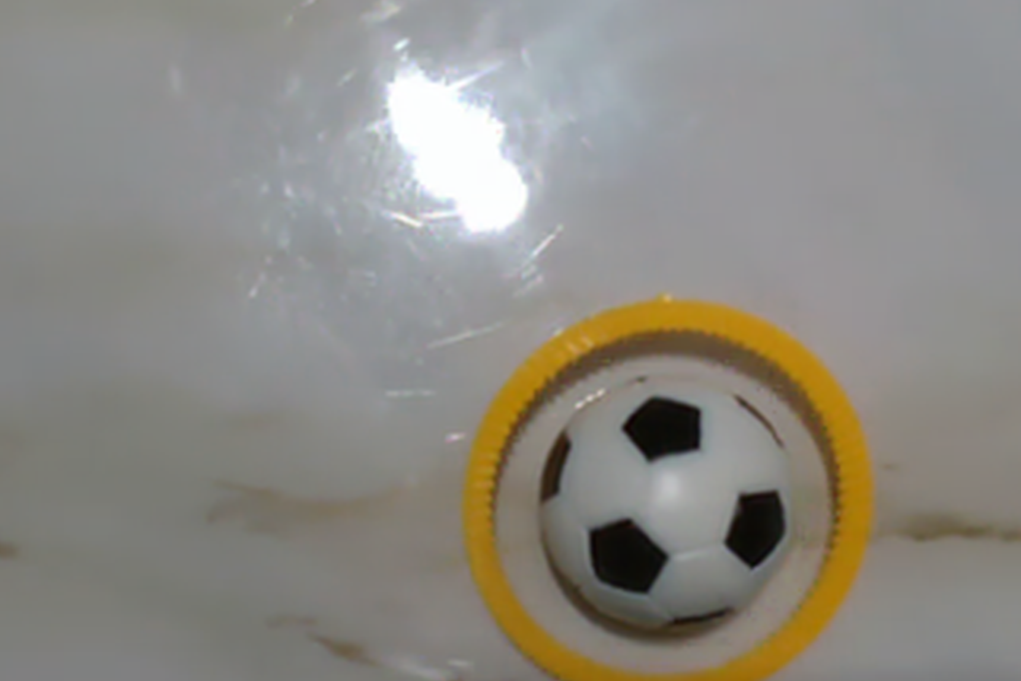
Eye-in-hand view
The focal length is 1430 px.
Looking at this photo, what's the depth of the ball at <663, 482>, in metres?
Roughly 0.185 metres.

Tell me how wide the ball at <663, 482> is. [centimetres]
It's about 3.2 centimetres across.

